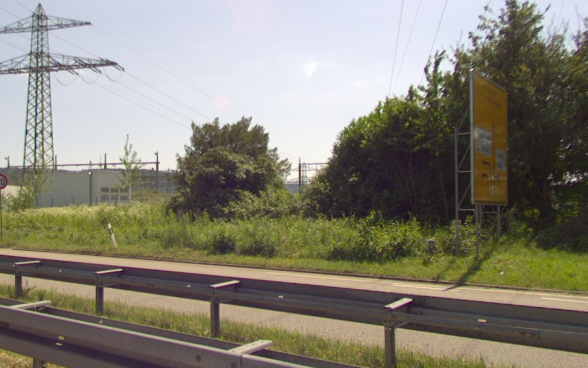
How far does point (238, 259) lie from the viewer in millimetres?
18823

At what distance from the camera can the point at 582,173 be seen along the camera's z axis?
23.6 meters

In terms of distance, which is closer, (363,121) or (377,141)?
(377,141)

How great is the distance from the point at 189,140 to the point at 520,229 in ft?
66.4

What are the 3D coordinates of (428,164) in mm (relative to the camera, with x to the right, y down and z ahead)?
(5637, -808, 27111)

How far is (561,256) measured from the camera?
1724cm

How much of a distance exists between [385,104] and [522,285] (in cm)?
1263

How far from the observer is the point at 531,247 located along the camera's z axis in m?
18.1

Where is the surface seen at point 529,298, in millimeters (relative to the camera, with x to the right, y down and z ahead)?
(4456, 2161, 12456)

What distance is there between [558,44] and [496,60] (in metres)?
2.20

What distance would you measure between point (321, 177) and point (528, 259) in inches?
493

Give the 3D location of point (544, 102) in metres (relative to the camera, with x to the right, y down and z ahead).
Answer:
(8.74, -2.82, 23.18)

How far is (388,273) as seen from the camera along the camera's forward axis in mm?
15847

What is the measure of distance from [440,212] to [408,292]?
46.2 feet

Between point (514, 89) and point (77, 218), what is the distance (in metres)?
21.9

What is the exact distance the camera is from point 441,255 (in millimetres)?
17335

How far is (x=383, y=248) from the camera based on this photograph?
680 inches

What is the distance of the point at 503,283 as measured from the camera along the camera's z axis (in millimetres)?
14543

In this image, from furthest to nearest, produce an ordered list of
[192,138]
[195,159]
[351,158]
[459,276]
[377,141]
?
[192,138] > [195,159] > [351,158] > [377,141] > [459,276]

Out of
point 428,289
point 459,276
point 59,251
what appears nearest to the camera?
point 428,289

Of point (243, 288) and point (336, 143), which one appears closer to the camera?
point (243, 288)

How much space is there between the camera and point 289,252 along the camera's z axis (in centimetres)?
1890

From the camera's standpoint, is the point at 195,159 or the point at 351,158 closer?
the point at 351,158
